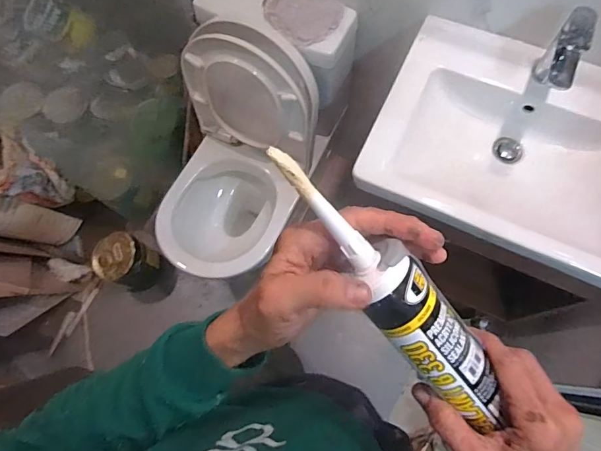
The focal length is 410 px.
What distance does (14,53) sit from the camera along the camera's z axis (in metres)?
1.63

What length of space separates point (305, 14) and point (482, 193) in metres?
0.57

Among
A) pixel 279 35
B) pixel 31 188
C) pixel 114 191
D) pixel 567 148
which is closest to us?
pixel 567 148

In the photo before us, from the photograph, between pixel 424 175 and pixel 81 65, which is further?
pixel 81 65

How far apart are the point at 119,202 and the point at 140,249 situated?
0.819 ft

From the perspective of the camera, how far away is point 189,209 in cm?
134.3

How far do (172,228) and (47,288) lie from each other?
61.4 cm

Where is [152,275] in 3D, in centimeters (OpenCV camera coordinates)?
(-56.9, 18.7, 165.1)

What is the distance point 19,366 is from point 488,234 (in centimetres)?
152.9

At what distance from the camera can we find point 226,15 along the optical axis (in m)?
1.01

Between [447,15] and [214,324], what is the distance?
85.5 cm

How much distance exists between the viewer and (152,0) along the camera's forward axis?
4.950 feet

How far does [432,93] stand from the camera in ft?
2.68

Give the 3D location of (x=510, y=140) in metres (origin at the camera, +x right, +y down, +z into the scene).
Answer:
(0.465, -0.186, 0.863)

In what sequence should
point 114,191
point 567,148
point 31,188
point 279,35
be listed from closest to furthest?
point 567,148 → point 279,35 → point 31,188 → point 114,191

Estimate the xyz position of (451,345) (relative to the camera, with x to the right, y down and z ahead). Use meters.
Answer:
(0.106, 0.083, 0.285)

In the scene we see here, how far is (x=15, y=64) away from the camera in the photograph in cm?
163.9

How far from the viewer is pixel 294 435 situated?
1.371 feet

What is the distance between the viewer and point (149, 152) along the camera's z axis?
5.308ft

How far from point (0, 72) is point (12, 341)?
104.1cm

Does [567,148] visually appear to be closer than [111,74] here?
Yes

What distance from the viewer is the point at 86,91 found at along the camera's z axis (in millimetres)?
1779

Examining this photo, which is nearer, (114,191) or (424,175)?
(424,175)
